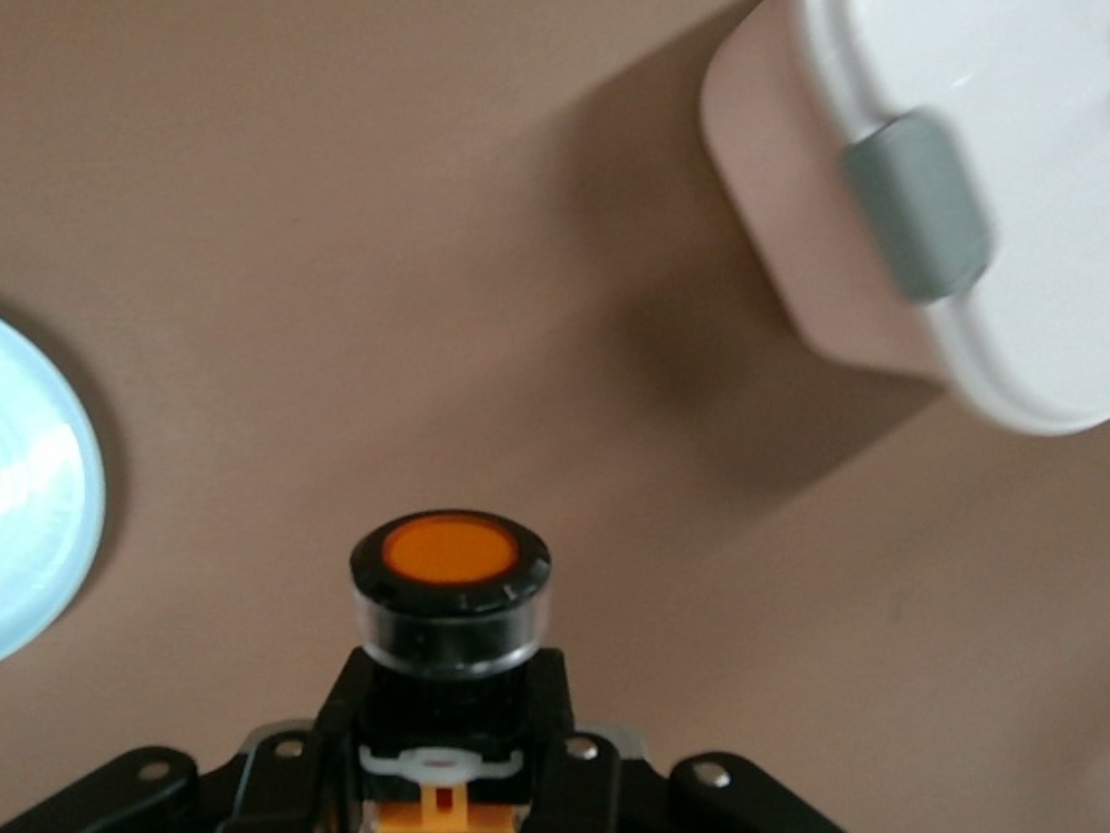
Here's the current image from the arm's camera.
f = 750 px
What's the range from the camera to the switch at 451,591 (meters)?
0.126 m
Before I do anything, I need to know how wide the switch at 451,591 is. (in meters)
0.033 m
